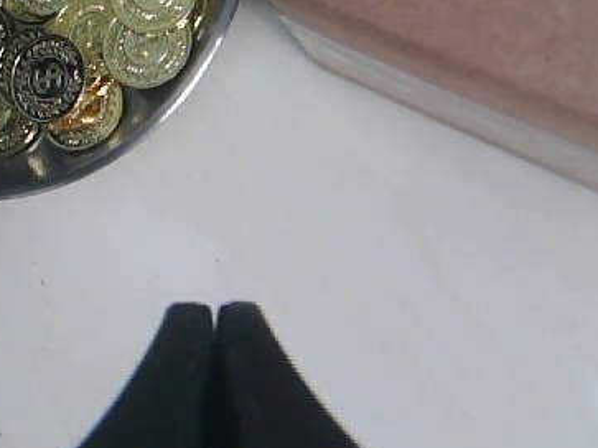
Measure the straight-line distance from pixel (399, 190) to pixel (384, 221). I need it in millimetres. 12 mm.
Is pixel (299, 129) nearer the camera than pixel (424, 58), or is it the reverse? Pixel (424, 58).
Camera-to-pixel (384, 221) range in millimetres? 279 mm.
How far does pixel (310, 183) sit from pixel (299, 129) in millimetres? 20 mm.
I want to know how far pixel (429, 257) is from pixel (116, 369). I need it in millimetres. 118 mm.
Find the depth of pixel (399, 190). I need it in millimetres. 278 mm.
What depth does the camera see pixel (429, 257) at in millimetres? 276 mm.
Could you estimate how far pixel (310, 183) is from the camera in millimetres? 284 mm.
